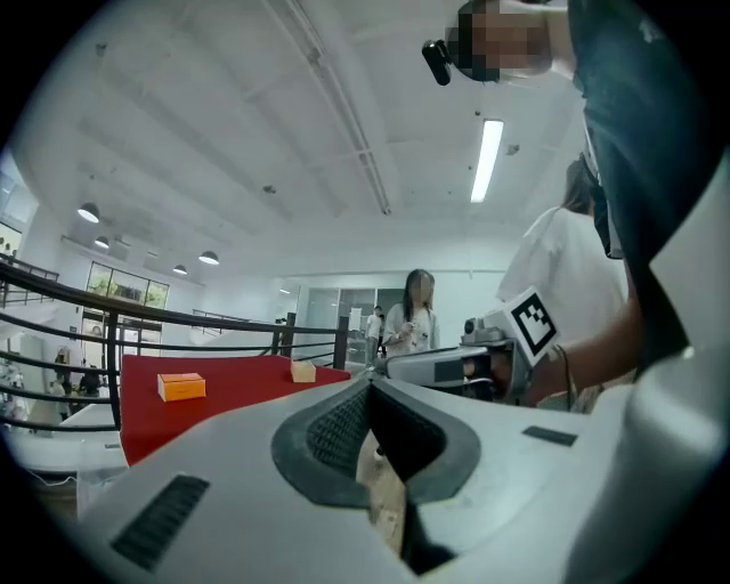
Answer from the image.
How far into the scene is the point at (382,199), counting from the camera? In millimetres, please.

3035 mm

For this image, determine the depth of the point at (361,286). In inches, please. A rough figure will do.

220 in

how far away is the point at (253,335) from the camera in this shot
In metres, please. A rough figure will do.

2.79 m

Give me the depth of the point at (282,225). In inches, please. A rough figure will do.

177 in

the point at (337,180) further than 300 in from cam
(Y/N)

N

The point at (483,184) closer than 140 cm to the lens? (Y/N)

N

